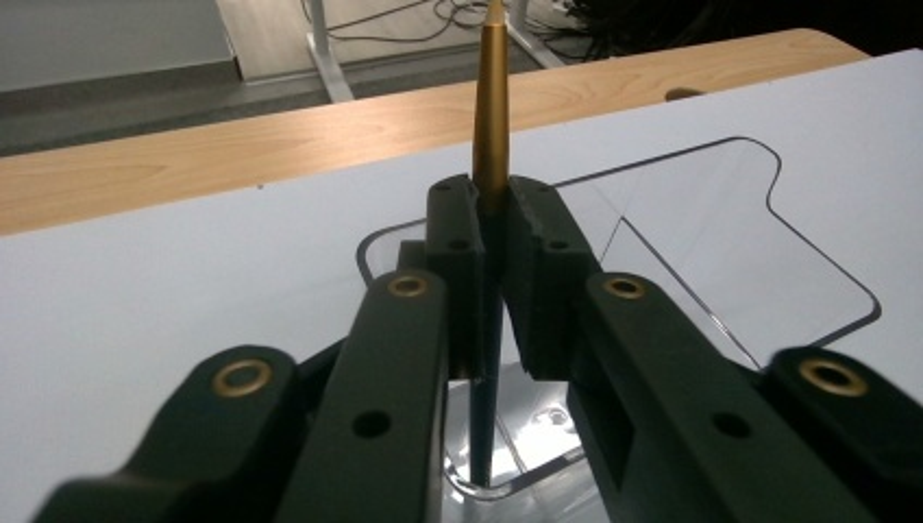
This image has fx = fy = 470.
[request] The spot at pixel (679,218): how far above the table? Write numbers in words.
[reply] Seven centimetres
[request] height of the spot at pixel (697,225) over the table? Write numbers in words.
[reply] Seven centimetres
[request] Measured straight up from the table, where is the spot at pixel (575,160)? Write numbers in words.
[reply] Zero centimetres
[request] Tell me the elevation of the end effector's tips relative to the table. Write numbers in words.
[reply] Ten centimetres
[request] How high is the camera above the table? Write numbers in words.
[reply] Eighteen centimetres
